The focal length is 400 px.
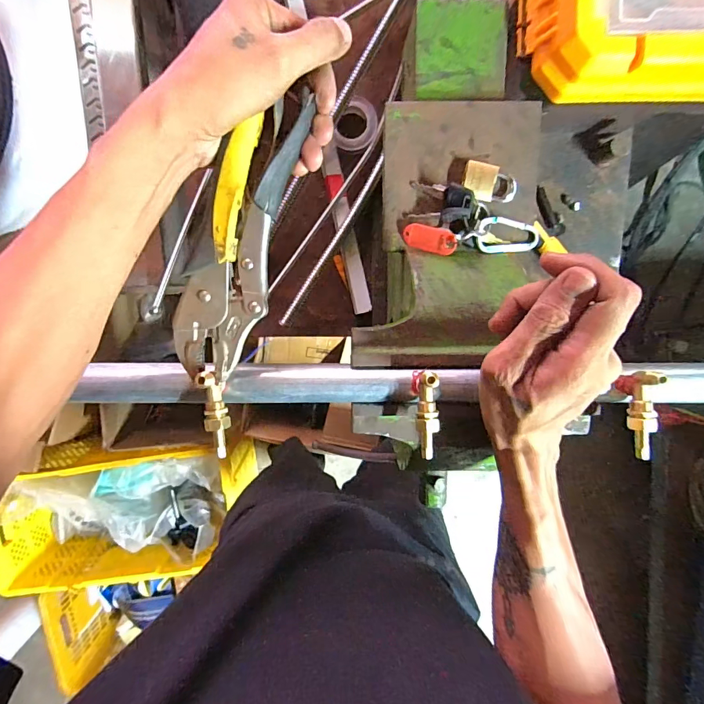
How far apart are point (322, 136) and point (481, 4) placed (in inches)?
8.45

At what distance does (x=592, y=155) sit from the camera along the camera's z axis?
0.49 m

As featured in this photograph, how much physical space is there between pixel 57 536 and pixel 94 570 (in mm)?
149

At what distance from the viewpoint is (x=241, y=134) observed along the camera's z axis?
26.5cm

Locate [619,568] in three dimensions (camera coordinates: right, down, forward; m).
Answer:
(0.930, 0.753, 1.402)

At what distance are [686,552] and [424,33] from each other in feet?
4.97

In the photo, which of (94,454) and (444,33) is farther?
(94,454)

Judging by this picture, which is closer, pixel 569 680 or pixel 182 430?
pixel 569 680

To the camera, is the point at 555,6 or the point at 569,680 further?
the point at 555,6

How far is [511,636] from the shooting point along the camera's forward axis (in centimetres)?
30.3

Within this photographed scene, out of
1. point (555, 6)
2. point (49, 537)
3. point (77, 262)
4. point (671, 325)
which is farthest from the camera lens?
point (671, 325)

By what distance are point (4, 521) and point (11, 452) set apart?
114.1 centimetres

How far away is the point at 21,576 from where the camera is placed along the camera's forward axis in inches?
41.85

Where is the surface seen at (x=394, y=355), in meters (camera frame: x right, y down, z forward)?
(0.033, 0.002, 0.309)

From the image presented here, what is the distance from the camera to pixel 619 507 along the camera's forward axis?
1.36 metres

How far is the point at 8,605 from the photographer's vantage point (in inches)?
41.29

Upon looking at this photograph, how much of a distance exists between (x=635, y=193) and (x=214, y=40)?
4.828 feet

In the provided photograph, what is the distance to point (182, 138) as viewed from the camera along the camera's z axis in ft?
0.78

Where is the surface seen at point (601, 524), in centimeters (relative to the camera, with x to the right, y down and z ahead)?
(88.7, 61.3, 143.0)

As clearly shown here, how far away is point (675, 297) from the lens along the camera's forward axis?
1413mm

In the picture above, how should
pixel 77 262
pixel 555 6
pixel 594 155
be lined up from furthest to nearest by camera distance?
pixel 594 155
pixel 555 6
pixel 77 262

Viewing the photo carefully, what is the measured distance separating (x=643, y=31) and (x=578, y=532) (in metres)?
1.65

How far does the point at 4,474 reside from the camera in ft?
0.70
